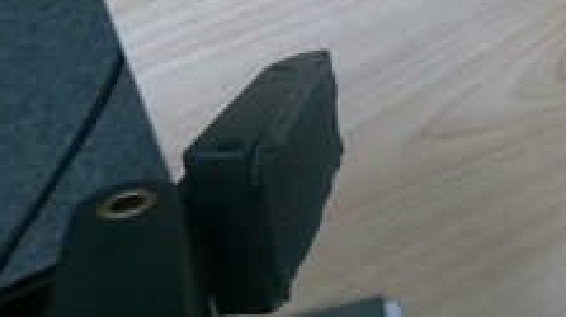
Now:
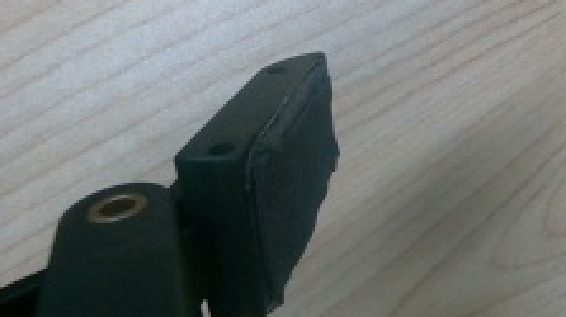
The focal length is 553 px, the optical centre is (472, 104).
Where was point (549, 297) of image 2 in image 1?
[557, 124]
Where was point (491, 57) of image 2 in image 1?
out of view
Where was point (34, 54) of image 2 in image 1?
out of view
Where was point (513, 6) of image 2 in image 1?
out of view
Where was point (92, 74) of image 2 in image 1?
out of view
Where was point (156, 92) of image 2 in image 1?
out of view
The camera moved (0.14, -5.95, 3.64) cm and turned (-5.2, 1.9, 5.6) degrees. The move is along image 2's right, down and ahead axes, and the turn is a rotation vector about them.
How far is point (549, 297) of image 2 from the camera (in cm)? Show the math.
In image 1: (557, 124)
Lens distortion: small
Without the rotation = (557, 124) rotated by (5.2, -1.9, -5.6) degrees = (538, 66)
Disparity in y = 66 - 297 = -231 px
Pixels from centre = 66 - 104 = -38 px
Depth = (focal length * move down - pixels from centre * move ahead) / disparity = (553 * (-5.95) - (-38) * 3.64) / (-231) = (-3290.35 - (-138.32)) / (-231) = -3152.03 / (-231) = 13.6 cm
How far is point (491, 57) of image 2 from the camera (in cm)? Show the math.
In image 1: out of view, so can't triangulate
Depth: about 14.4 cm
